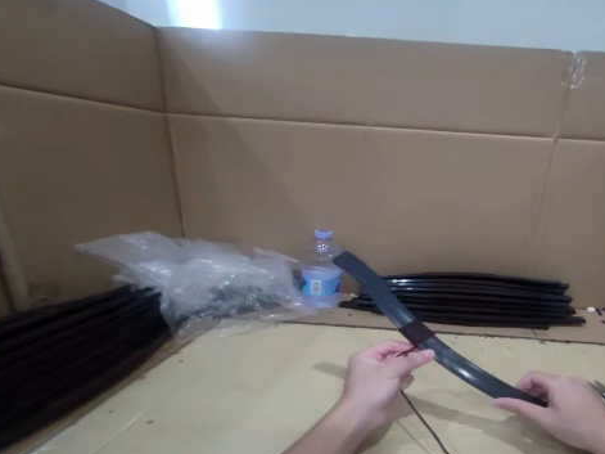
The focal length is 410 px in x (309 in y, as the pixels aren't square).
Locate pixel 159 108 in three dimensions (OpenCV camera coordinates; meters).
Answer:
(-0.232, -0.273, 0.883)

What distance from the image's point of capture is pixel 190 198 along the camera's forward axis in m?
0.943

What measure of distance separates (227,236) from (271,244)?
93mm

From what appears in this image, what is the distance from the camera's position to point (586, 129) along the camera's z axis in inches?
24.99

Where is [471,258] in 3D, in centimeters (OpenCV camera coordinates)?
(33.8, 8.2, 77.5)

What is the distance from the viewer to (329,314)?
751 mm

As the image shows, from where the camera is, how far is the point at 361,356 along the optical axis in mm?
441

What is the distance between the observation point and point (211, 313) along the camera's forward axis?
75.6 centimetres

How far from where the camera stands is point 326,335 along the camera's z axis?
26.98 inches

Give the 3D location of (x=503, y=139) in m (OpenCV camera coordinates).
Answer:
(0.358, -0.216, 0.695)

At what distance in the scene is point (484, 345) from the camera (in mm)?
597

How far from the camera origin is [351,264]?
494 millimetres

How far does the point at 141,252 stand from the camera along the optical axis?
79.2 centimetres
